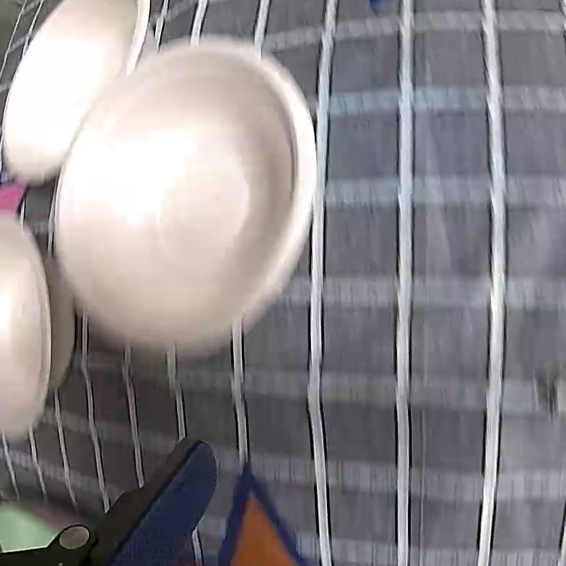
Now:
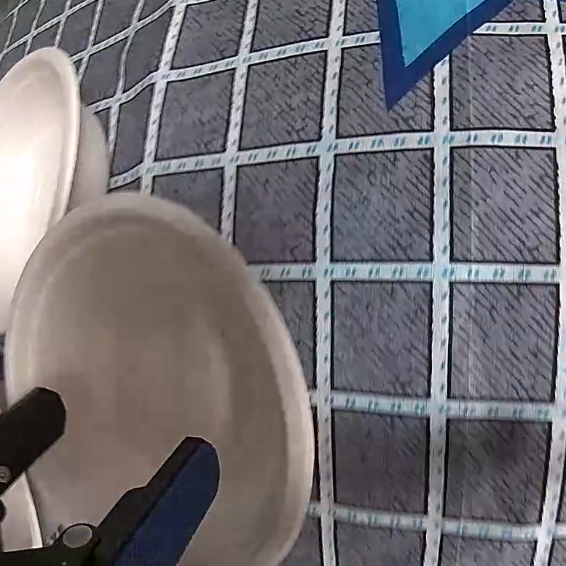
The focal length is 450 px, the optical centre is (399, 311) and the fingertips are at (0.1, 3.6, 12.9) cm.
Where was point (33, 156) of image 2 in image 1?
[99, 48]
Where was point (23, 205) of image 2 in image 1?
[88, 81]
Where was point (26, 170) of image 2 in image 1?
[93, 58]
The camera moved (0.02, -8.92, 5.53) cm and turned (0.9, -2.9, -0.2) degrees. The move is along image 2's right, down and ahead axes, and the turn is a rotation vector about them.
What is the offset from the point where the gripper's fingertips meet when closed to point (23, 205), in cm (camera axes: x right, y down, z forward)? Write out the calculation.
Match in image 1: (88, 81)
Lens distortion: too large to triangulate
Estimated depth ≈ 18.2 cm
Right of the camera ≈ -21.2 cm
Down from the camera ≈ -6.0 cm
From the fingertips = (right, down, depth) − fingertips = (-21.2, -6.0, 18.2) − (0.1, 3.6, 12.9) = (-21.3, -9.6, 5.3) cm
Between the fingers? no
